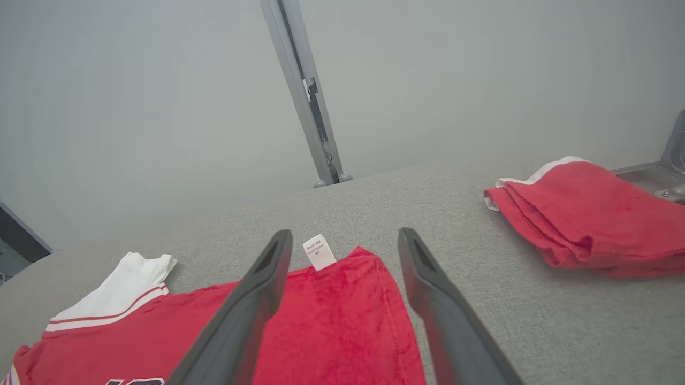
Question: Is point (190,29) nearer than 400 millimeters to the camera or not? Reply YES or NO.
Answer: NO

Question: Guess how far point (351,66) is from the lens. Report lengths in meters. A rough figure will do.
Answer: Approximately 0.61 meters

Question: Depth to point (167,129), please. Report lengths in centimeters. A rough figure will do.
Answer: Approximately 68 centimeters

